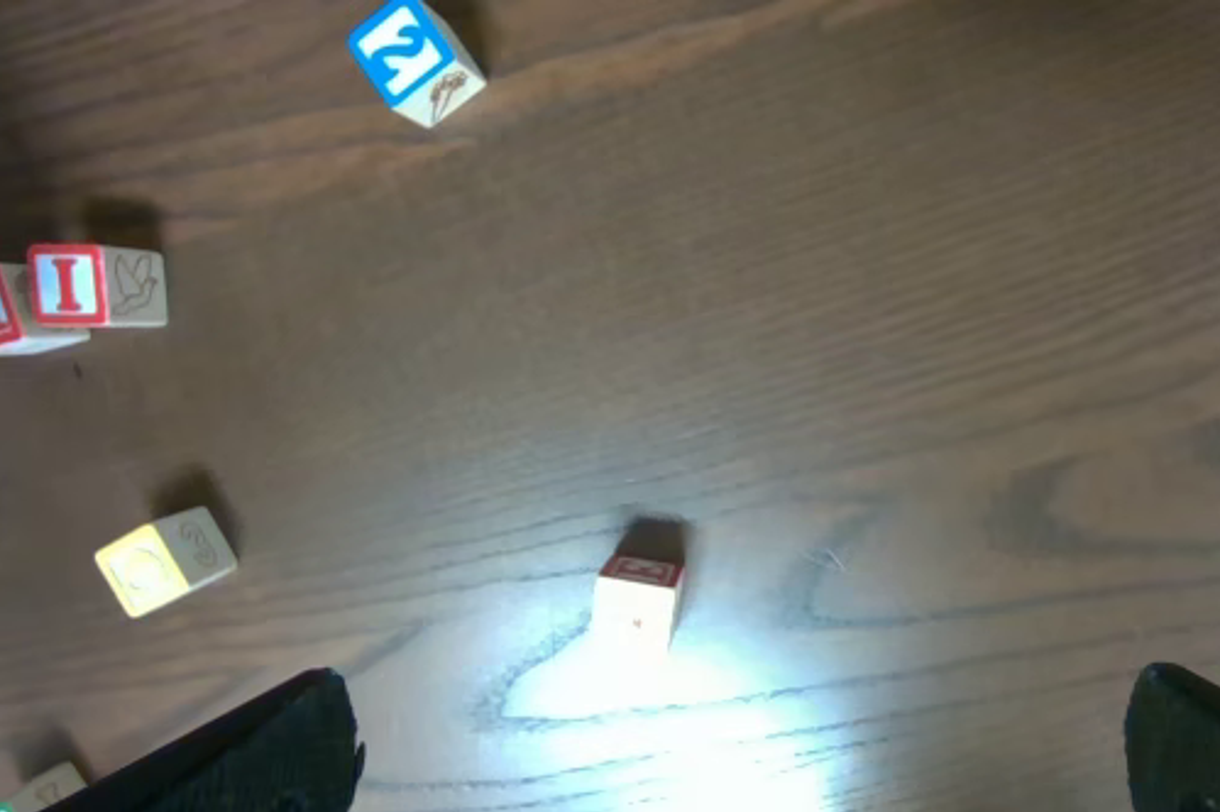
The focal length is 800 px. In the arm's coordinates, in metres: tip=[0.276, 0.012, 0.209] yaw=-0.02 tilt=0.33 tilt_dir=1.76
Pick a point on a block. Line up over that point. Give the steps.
Block: at (167, 558)
Going straight down, the gripper lands at: (769, 464)
Offset right in the image ≈ -0.233 m
Offset up in the image ≈ -0.039 m
Image right, in the arm's axes = (cos(yaw), sin(yaw)) = (cos(-0.02), sin(-0.02)) = (1.000, -0.020)
Image up, in the arm's axes = (-sin(yaw), cos(yaw)) = (0.020, 1.000)
Move = offset right * image right + offset up * image up = -0.233 * (1.000, -0.020) + (-0.039) * (0.020, 1.000) = (-0.234, -0.034) m
New position = tip + move = (0.276, 0.012) + (-0.234, -0.034) = (0.042, -0.022) m
Distance to move = sqrt((-0.234)^2 + (-0.034)^2) = 0.236 m
Lined up before the move (within 0.02 m)? 0.236 >= 0.02, so no
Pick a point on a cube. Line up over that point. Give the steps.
Cube: at (96, 289)
Going straight down, the gripper lands at: (769, 464)
Offset right in the image ≈ -0.251 m
Offset up in the image ≈ 0.065 m
Image right, in the arm's axes = (cos(yaw), sin(yaw)) = (cos(-0.02), sin(-0.02)) = (1.000, -0.020)
Image up, in the arm's axes = (-sin(yaw), cos(yaw)) = (0.020, 1.000)
Move = offset right * image right + offset up * image up = -0.251 * (1.000, -0.020) + 0.065 * (0.020, 1.000) = (-0.250, 0.070) m
New position = tip + move = (0.276, 0.012) + (-0.250, 0.070) = (0.026, 0.082) m
Distance to move = sqrt((-0.250)^2 + 0.070^2) = 0.260 m
Lined up before the move (within 0.02 m)? 0.260 >= 0.02, so no
